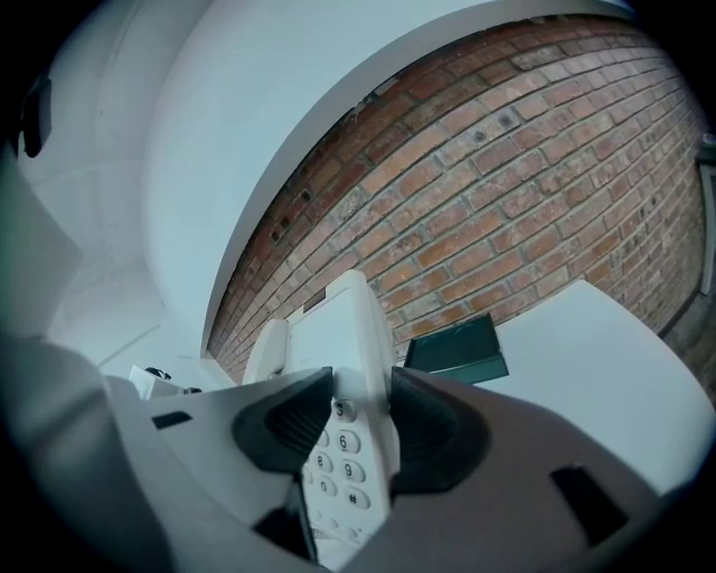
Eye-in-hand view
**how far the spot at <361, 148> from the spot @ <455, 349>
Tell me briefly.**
It's about 555mm.

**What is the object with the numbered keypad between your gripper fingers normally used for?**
Making phone calls

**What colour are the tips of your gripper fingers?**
Black

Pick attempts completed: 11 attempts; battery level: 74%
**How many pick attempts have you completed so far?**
11 attempts

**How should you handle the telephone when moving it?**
Grip it gently but firmly by its sides, without pressing any of the buttons.

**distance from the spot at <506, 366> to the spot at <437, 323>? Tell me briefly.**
Straight line: 225mm.

